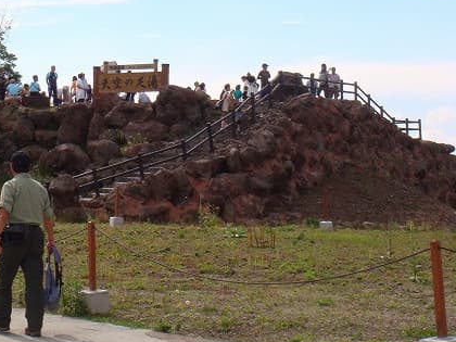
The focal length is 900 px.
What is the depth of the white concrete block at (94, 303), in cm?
1044.5
